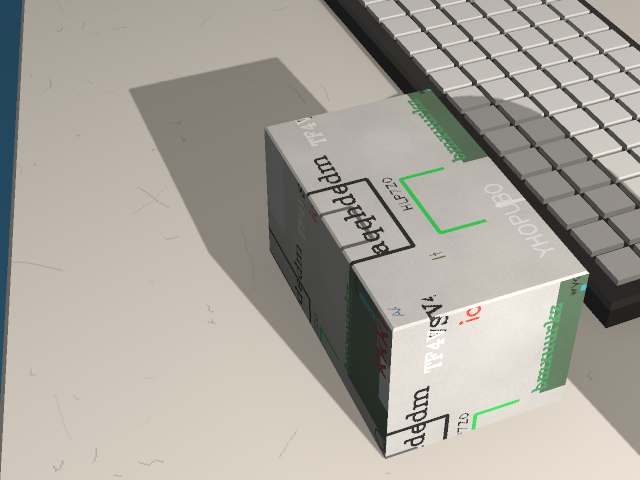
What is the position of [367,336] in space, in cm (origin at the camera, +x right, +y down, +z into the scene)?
(1.7, 3.4, 38.4)

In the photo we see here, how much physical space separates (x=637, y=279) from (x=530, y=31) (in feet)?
0.633

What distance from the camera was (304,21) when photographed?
63.7 cm

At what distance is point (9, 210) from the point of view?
1.889 meters

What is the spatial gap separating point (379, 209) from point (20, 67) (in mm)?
285

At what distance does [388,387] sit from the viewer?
37.6 cm

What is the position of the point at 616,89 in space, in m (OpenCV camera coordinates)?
(0.149, -0.075, 0.553)

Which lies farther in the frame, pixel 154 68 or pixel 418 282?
pixel 154 68

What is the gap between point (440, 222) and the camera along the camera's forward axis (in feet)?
1.303

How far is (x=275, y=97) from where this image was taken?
1.899 ft

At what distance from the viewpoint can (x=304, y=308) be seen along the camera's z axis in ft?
1.493

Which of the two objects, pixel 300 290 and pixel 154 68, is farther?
pixel 154 68

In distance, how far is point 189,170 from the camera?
532 millimetres

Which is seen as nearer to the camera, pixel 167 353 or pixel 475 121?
pixel 167 353

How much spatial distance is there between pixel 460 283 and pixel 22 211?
23.1 cm

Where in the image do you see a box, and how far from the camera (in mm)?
[420, 269], 378 mm

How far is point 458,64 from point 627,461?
247 mm

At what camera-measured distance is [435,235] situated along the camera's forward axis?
392 mm
